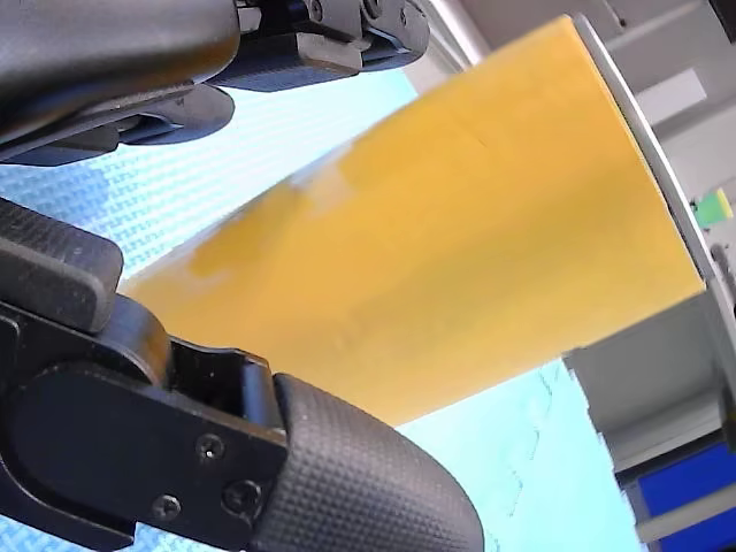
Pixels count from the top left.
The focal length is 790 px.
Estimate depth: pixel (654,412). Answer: 2.19 m.
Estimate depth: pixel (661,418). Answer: 2.18 m.
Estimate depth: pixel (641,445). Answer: 2.24 m.
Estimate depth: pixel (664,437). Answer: 2.20 m.
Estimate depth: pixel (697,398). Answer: 2.10 m.
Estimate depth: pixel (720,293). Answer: 1.37 m.
